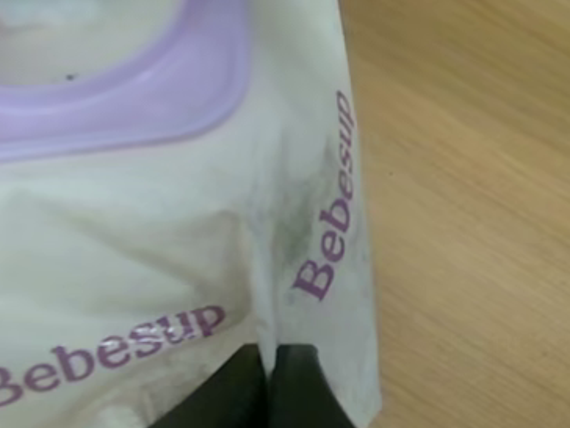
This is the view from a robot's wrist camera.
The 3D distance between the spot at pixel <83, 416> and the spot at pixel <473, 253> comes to 0.138 metres.
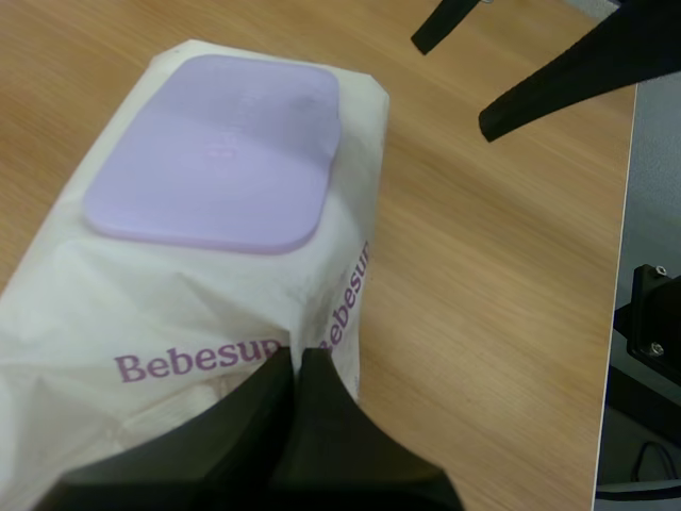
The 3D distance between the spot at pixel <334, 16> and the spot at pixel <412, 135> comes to 0.148 metres.
